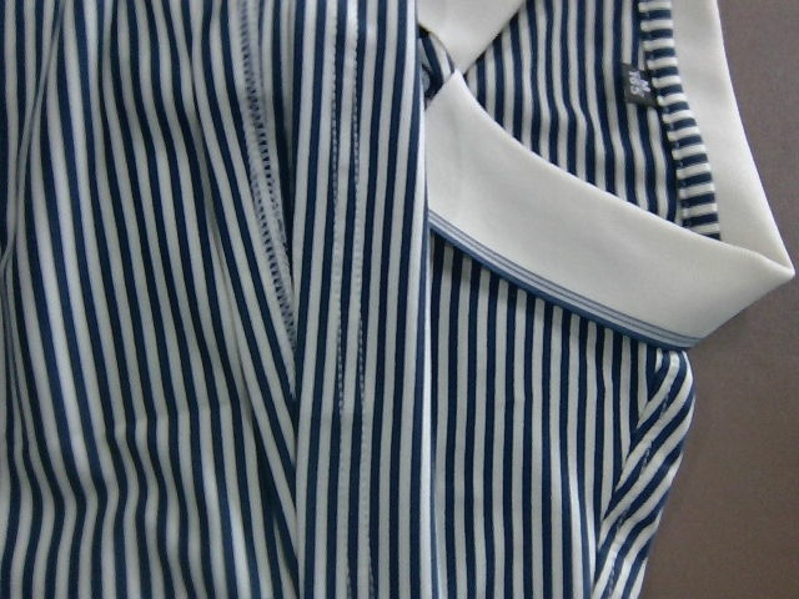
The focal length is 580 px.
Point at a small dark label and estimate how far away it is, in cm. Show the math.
Position in the image: (639, 92)
Opposite edges: (638, 68), (640, 104)
Size in the image = √((640 − 638)² + (104 − 68)²) = 36 px
Actual size ≈ 1.3 cm
Depth = focal length × actual size / size in the image = 580 × 1.3 / 36 = 20.9 cm
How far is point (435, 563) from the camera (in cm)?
17.2
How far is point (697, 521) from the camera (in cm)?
19.2
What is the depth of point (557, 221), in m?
0.19
